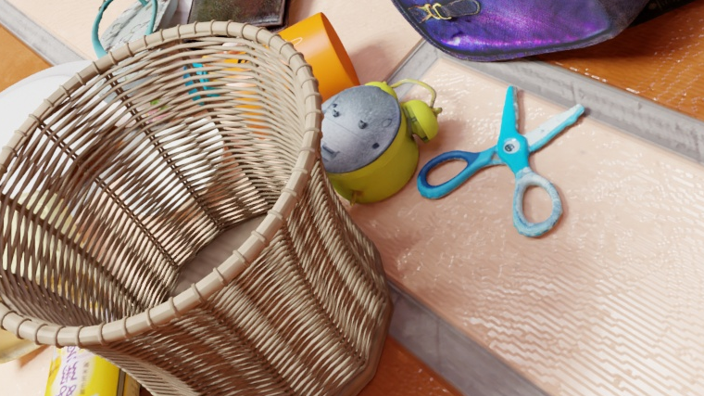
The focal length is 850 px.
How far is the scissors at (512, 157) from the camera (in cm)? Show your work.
Edges: (418, 171), (562, 211)
Physical size parallel to the image plane ≈ 10.8 cm
Size in the image = √((562 - 418)² + (211 - 171)²) = 149 px
Depth = focal length × physical size / size in the image = 850 × 10.8 / 149 = 61.6 cm
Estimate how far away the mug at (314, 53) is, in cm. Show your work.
Edges: (236, 101), (342, 45)
Physical size parallel to the image plane ≈ 10.6 cm
Size in the image = √((342 - 236)² + (101 - 45)²) = 120 px
Depth = focal length × physical size / size in the image = 850 × 10.6 / 120 = 75.1 cm
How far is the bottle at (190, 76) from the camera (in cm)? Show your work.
Edges: (104, 95), (219, 89)
Physical size parallel to the image plane ≈ 11.1 cm
Size in the image = √((219 - 104)² + (95 - 89)²) = 115 px
Depth = focal length × physical size / size in the image = 850 × 11.1 / 115 = 82.0 cm
